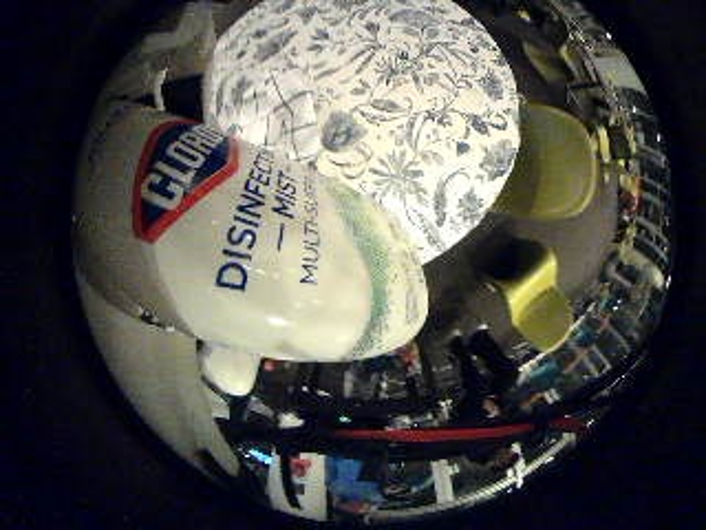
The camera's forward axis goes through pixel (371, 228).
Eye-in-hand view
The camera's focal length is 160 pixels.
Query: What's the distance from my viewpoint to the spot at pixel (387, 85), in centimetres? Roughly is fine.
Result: 27 cm.
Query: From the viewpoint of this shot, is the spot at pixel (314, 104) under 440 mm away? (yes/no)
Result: Yes.
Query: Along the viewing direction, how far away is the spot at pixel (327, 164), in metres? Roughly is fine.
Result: 0.30 m.
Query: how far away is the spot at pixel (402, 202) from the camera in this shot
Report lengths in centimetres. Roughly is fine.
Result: 33 cm.
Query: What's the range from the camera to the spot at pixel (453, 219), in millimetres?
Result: 339 mm.
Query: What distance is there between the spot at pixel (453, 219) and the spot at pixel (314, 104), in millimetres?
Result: 372 mm.
